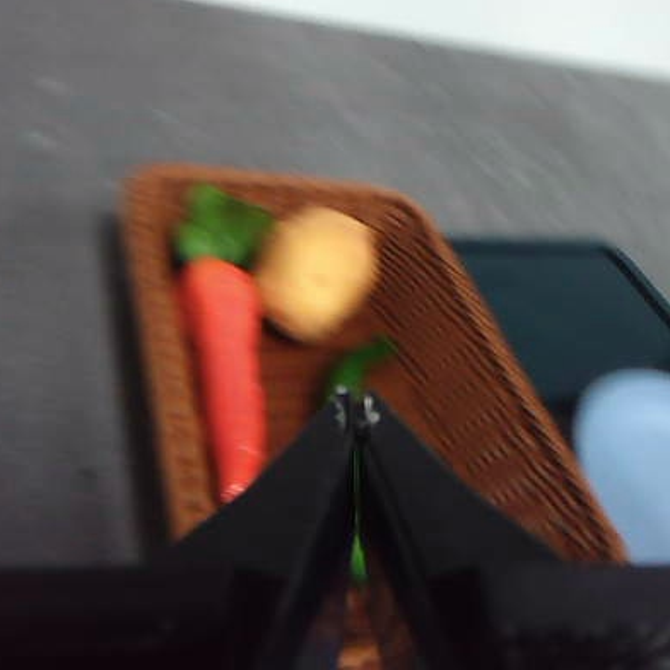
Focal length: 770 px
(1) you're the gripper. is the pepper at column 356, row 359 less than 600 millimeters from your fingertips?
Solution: Yes
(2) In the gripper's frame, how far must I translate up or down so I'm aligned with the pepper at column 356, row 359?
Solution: 132 millimeters down
